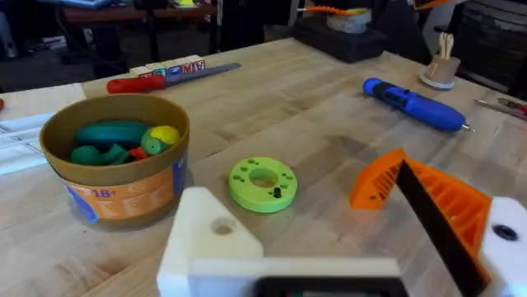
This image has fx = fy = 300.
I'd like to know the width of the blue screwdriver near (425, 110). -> ~4.2 cm
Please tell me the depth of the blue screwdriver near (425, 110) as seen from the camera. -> ~57.0 cm
